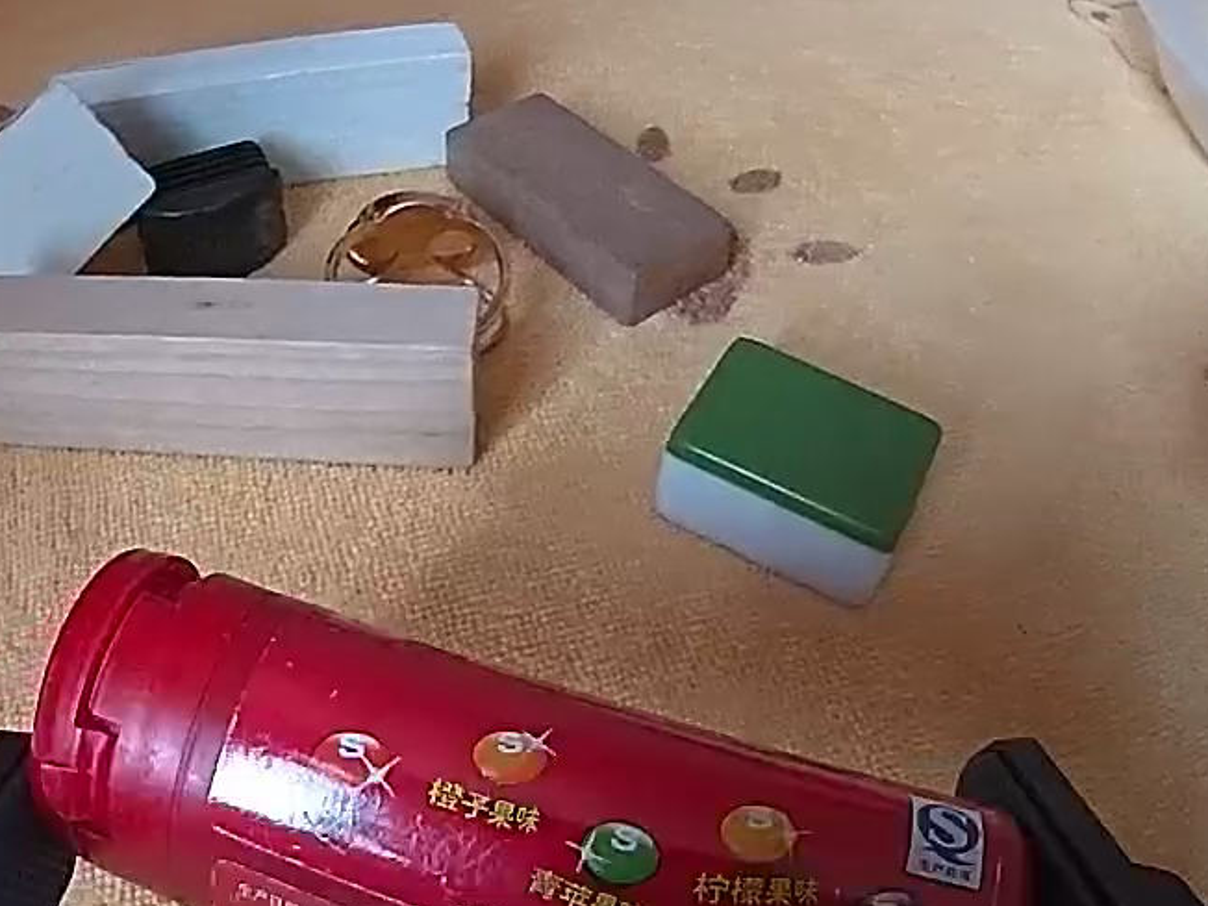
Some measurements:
Suppose a gust pushed the white block at 49,182 leftward in the camera's view. Would that bring it nearer to the green block at 790,432 side to side? -> no
Which has fewer pixel columns between it and the image's right edge: the white block at 49,182 or the green block at 790,432? -> the green block
To tow the wooden block at 141,365 toward the nearer side edge of the picture, do you pull it left? -> yes
Of the right or left border of the picture, which does the wooden block at 141,365 sit away from? -> right
